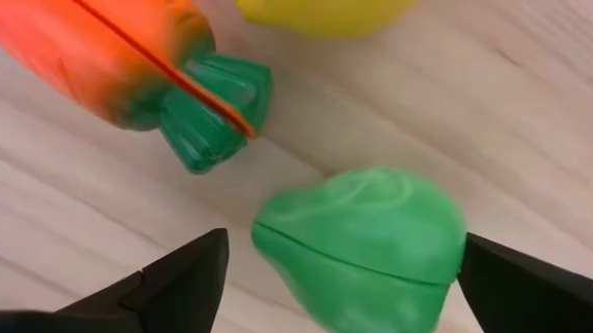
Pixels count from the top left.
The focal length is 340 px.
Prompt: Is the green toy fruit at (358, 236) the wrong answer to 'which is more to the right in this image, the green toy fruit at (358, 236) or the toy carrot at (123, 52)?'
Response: no

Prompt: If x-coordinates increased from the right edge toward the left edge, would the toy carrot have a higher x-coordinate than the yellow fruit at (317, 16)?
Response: yes

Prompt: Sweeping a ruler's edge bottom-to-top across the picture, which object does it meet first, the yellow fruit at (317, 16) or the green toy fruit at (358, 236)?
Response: the green toy fruit

